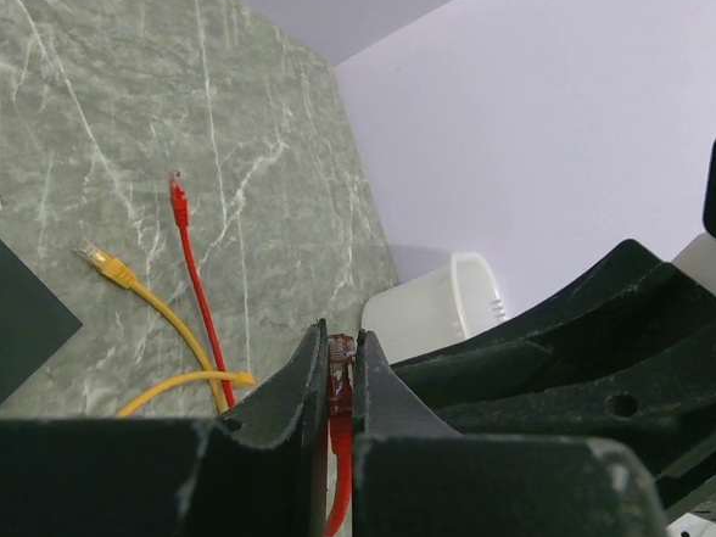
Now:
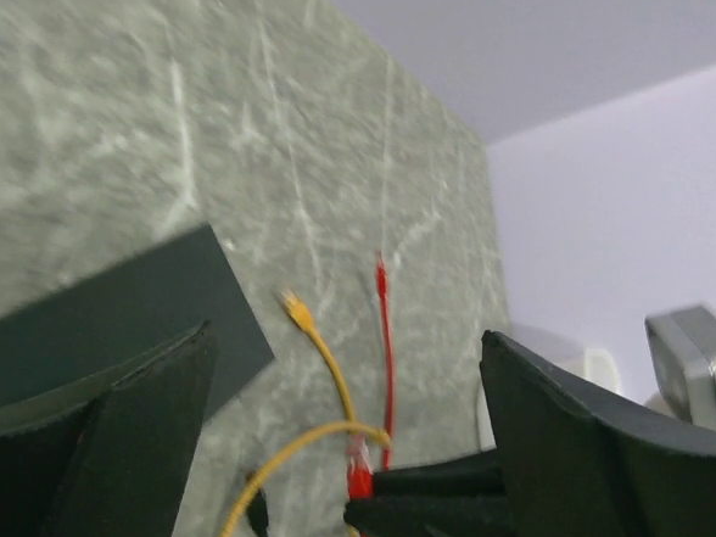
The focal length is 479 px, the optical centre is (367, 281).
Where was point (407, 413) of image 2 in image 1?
[279, 354]
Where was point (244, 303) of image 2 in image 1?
[20, 268]
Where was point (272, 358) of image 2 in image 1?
[79, 326]
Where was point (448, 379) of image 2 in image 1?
[325, 311]
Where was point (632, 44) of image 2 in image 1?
out of view
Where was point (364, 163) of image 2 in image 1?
[179, 94]
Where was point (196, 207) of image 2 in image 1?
out of view
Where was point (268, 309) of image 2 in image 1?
[72, 272]
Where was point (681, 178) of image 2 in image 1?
[521, 73]
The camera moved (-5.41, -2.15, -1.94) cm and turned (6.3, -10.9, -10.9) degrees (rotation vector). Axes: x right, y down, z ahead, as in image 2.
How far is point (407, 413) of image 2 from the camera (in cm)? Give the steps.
Same point in image 1: (279, 354)
Lens distortion: small
With the camera's turn undone = (279, 354) rotated by (-6.3, 10.9, 10.9) degrees = (353, 397)
Shift in x = 353 - 407 = -54 px
Pixels from centre = 353 - 367 = -14 px
Depth = (focal length * move right - pixels from centre * move ahead) / shift = (479 * (-5.41) - (-14) * (-1.94)) / (-54) = (-2591.39 - 27.16) / (-54) = -2618.55 / (-54) = 48.5 cm
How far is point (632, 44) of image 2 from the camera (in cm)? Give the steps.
Same point in image 1: out of view, so can't triangulate
Estimated depth: about 63.8 cm
